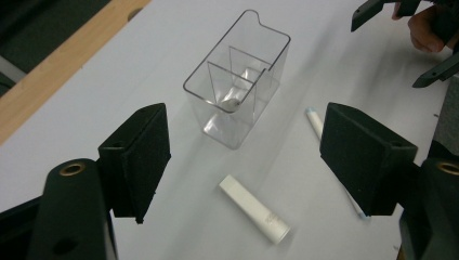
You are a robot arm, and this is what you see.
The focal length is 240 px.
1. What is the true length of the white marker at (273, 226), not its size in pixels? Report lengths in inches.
3.4in
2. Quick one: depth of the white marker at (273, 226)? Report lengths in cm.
24.8cm
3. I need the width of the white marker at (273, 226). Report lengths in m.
0.019m
